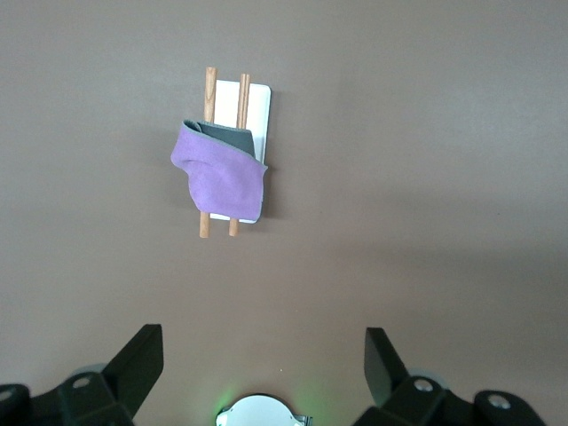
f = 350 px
Operator: Tell me how far into the scene the spot at 217,19 sits, measured from the camera. (in millimetres) No need to be exact.
Robot: 566 mm
Operator: Compute the depth of the spot at 21,87 in camera coordinates. (in millimetres) No need to be exact.
Robot: 610 mm
Operator: what is distance of the spot at 101,243 to the camera
(in millimetres) No need to be exact.
Robot: 666 mm
Operator: What distance separates the spot at 157,224 from the camera (millimetres)? No need to be exact.
Robot: 650 mm
Operator: Find out if the spot at 229,303 is farther than 1000 mm from the camera
Robot: no
Operator: What is the distance between the camera and the spot at 98,112 (millimetres)? No need to be exact.
Robot: 612 mm
Operator: What depth would a depth sensor at the camera report for the spot at 370,317 (millimetres)? No need to be exact.
Robot: 661 mm
